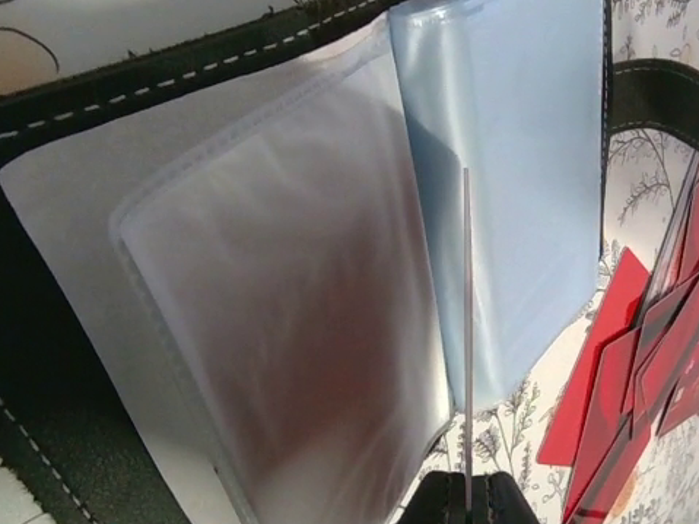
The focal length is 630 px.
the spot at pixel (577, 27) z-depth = 5.3 inches.
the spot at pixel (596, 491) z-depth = 10.6 inches.
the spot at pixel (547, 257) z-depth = 6.0 inches.
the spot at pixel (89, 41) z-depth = 3.2 inches.
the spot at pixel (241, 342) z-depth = 3.4 inches.
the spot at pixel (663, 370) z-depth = 11.0 inches.
